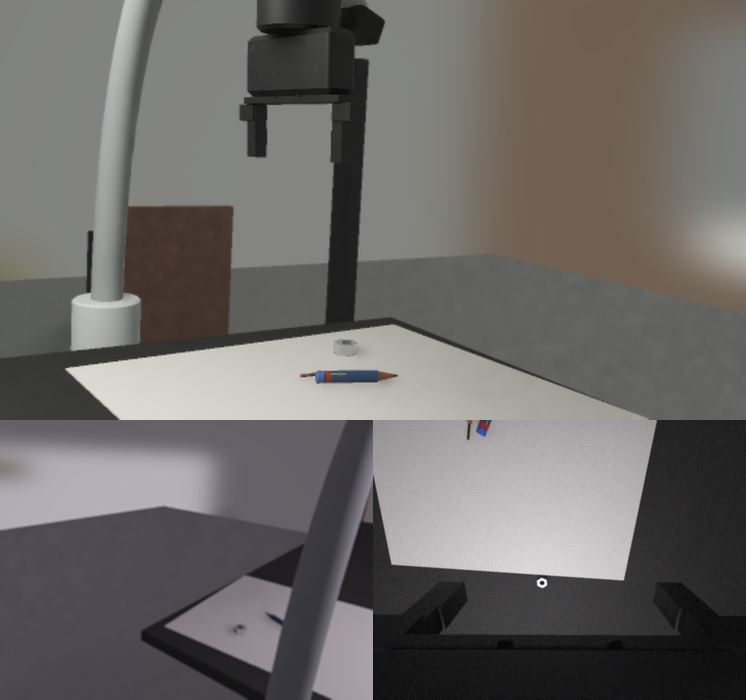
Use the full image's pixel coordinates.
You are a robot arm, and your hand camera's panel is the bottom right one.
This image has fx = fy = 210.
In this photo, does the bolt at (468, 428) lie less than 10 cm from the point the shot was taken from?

nope

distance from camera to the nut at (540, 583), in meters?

0.383

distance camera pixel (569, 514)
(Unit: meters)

0.344

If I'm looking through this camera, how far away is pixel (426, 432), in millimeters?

301

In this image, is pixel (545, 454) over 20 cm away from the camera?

yep

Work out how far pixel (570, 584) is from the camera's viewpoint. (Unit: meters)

0.390

